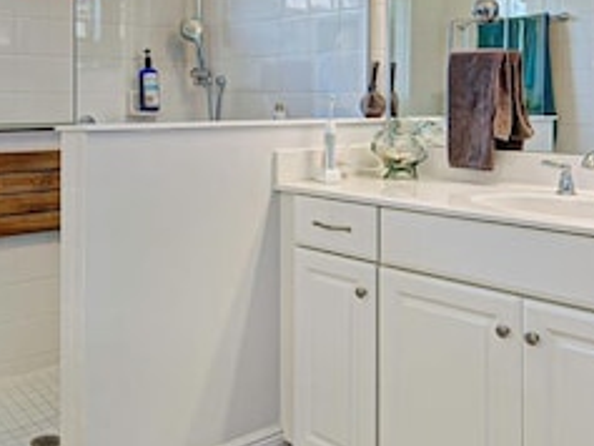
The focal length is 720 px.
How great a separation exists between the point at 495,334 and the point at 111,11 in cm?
133

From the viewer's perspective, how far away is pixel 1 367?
2770 mm

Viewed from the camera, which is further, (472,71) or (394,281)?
(472,71)

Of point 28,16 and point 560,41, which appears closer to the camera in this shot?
point 560,41

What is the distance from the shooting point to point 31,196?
2768mm

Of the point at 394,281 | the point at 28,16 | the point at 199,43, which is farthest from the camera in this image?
the point at 28,16

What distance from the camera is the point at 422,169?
8.15 feet

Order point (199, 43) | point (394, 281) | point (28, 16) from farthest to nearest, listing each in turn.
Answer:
point (28, 16) > point (199, 43) > point (394, 281)

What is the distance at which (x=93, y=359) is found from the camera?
179 cm

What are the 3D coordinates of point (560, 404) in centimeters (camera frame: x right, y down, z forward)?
(50, 35, 162)

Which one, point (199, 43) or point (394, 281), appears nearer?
point (394, 281)

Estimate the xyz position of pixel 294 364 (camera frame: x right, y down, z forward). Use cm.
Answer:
(-3, 40, 217)

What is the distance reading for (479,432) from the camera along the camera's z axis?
1746 mm

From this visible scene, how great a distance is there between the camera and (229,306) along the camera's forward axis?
6.86ft

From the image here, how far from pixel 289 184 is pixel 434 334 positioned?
605 millimetres

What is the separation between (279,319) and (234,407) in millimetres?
283

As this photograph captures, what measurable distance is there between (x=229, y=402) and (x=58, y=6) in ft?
5.57

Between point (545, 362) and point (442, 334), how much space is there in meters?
0.23

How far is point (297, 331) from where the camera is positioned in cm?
215

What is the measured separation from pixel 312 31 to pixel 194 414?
132 centimetres

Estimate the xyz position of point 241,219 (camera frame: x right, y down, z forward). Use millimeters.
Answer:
(-170, -14, 2092)

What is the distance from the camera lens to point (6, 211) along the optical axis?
2695 millimetres

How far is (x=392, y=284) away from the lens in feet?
6.16
